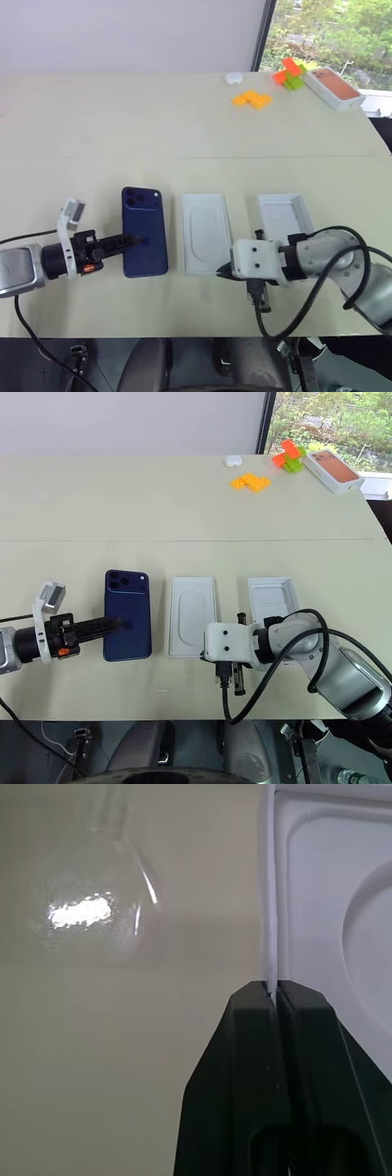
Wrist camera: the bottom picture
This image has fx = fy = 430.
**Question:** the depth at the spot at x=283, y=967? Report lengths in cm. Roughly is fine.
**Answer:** Approx. 11 cm.

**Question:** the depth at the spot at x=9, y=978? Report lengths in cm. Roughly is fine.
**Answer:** Approx. 14 cm.

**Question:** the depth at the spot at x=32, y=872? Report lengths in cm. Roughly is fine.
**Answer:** Approx. 15 cm.

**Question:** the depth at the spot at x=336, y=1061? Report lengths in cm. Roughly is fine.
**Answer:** Approx. 6 cm.

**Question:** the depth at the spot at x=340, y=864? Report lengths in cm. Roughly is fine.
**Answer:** Approx. 11 cm.

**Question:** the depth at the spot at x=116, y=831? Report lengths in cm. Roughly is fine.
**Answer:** Approx. 15 cm.

